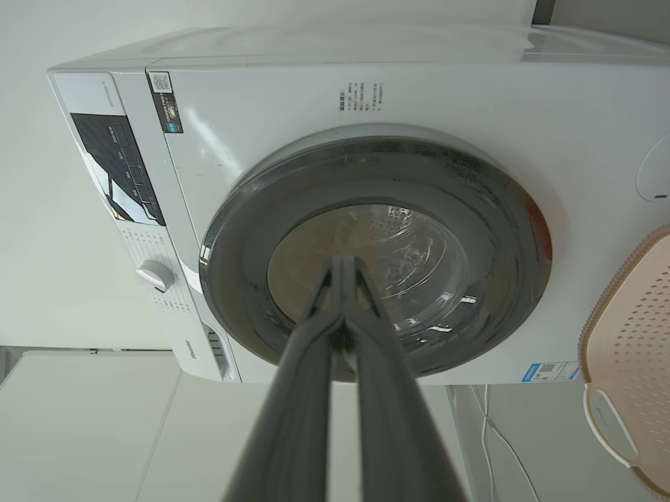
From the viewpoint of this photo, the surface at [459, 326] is 581 mm away.
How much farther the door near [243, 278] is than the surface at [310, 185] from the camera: 110 mm.
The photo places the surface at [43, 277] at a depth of 1324 mm.
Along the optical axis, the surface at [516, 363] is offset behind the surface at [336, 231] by 157 mm.
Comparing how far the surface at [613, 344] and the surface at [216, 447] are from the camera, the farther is the surface at [216, 447].
